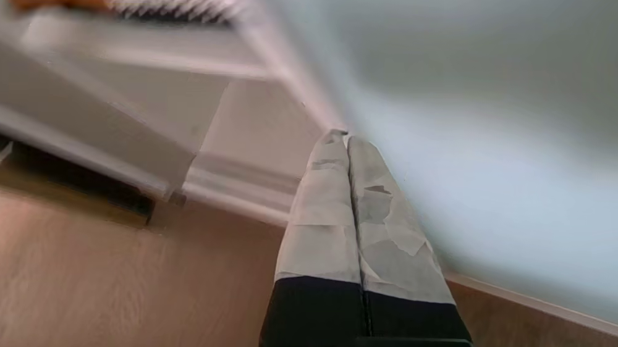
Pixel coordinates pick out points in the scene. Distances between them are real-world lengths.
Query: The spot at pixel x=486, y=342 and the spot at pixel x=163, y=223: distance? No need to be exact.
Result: Around 84 centimetres.
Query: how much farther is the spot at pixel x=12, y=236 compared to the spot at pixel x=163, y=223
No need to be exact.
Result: Around 24 centimetres.
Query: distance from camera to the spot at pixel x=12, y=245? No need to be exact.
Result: Around 133 centimetres.
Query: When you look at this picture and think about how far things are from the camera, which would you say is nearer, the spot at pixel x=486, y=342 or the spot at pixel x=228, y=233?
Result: The spot at pixel x=486, y=342.
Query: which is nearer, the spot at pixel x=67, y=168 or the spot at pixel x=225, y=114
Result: The spot at pixel x=67, y=168.
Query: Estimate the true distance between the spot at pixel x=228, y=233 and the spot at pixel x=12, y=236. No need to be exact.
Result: Around 88 centimetres.
